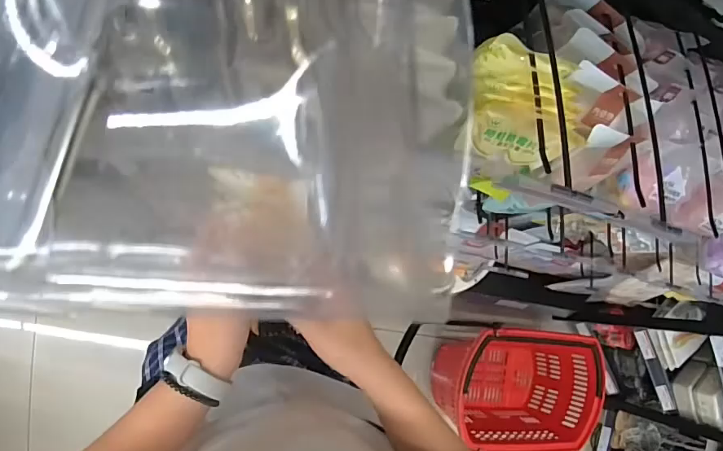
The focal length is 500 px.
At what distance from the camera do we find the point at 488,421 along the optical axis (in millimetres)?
1380

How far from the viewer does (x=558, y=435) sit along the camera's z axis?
4.444ft

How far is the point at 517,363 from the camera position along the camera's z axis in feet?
5.279

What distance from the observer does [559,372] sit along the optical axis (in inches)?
59.35

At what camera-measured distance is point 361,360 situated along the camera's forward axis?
414 mm

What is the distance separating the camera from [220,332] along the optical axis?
346mm

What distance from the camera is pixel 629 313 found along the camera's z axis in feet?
4.346

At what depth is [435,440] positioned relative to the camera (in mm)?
407
